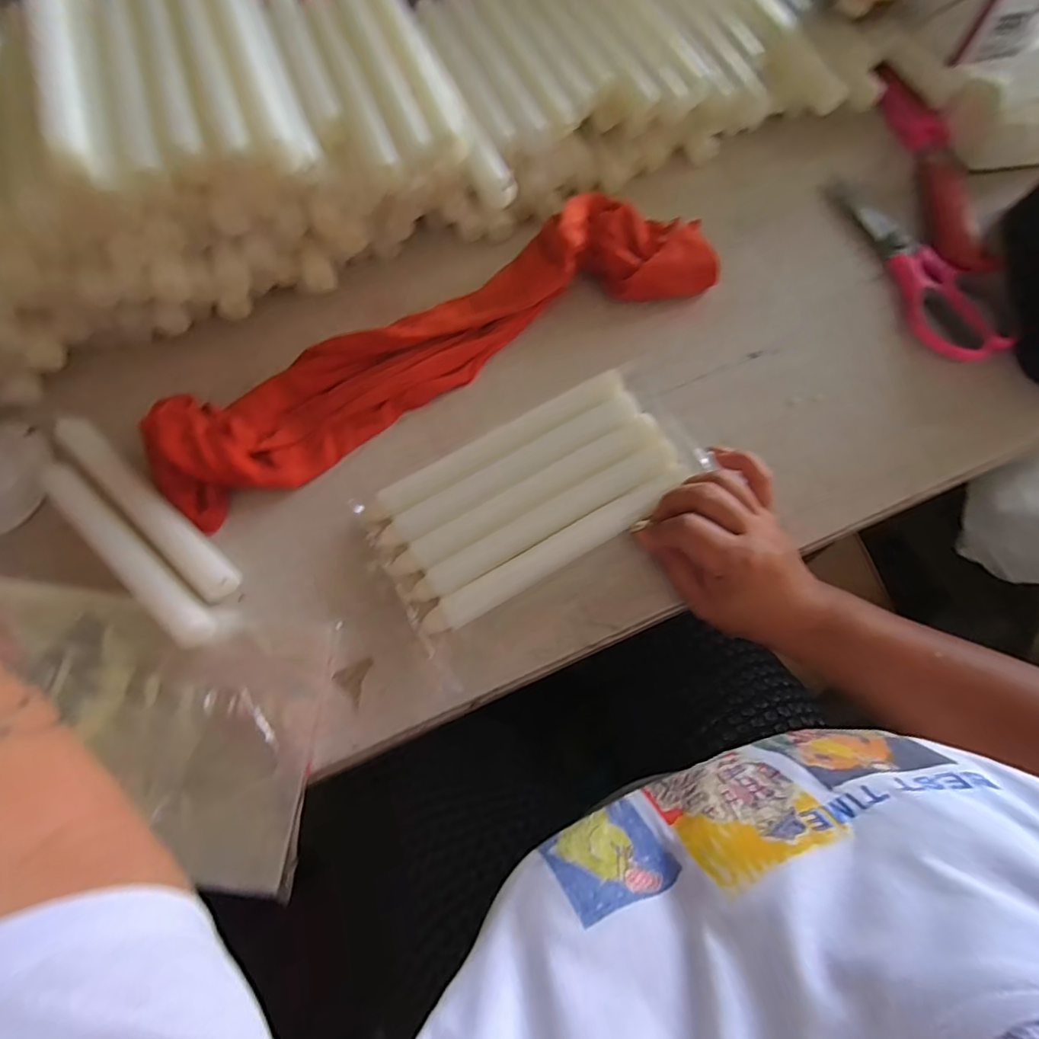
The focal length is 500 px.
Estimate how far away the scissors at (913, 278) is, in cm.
40.2
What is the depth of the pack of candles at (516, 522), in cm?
34.7
